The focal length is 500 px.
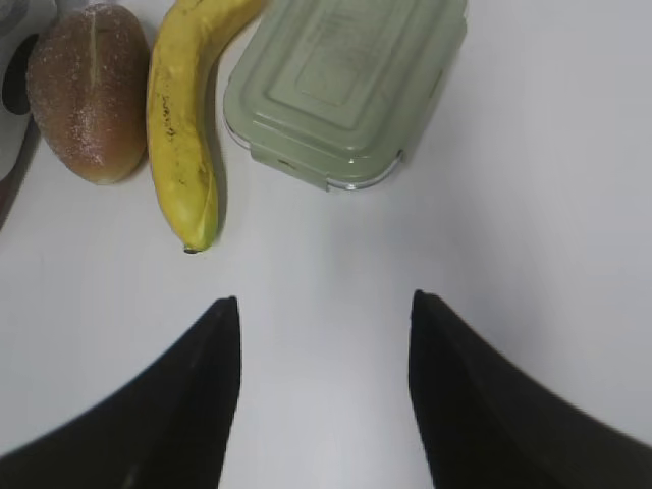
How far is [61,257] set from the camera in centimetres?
31.8

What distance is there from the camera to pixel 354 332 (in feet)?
0.935

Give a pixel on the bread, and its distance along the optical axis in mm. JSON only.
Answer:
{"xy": [89, 91], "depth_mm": 279}

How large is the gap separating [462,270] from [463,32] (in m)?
0.133

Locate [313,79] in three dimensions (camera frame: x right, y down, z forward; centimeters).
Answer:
(-0.8, -7.7, 26.3)

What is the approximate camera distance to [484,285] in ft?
0.930

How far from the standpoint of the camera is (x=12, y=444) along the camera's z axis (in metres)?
0.291

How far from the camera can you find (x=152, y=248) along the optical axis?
31.3cm

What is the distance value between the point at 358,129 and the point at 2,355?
253 mm

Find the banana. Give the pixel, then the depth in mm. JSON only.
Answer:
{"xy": [183, 121], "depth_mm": 293}

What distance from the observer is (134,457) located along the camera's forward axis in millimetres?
62

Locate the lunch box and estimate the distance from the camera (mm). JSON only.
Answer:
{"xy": [347, 87], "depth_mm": 259}

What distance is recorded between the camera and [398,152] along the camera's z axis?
0.253 m

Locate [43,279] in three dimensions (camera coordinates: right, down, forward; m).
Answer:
(-0.178, 0.034, 0.315)

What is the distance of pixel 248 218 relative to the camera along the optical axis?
311 millimetres

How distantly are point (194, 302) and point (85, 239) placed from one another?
84mm

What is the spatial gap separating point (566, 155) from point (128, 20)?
0.276m
